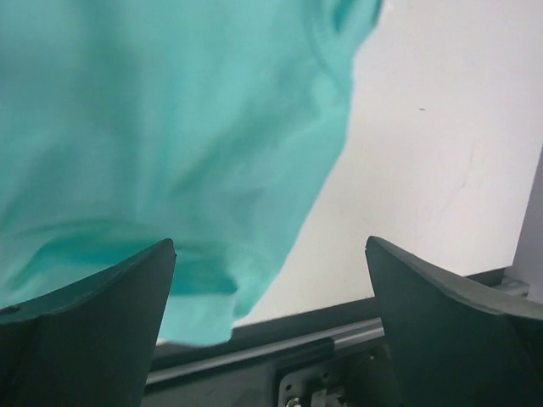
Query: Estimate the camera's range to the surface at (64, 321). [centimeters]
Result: roughly 7.1 cm
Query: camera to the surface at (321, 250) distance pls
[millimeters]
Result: roughly 283 mm
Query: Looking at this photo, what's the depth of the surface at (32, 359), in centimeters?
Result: roughly 6.2 cm
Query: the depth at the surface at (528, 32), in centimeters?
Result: roughly 34.1 cm
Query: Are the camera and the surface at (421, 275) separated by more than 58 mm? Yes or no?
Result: yes
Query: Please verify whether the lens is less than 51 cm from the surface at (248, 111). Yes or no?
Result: yes
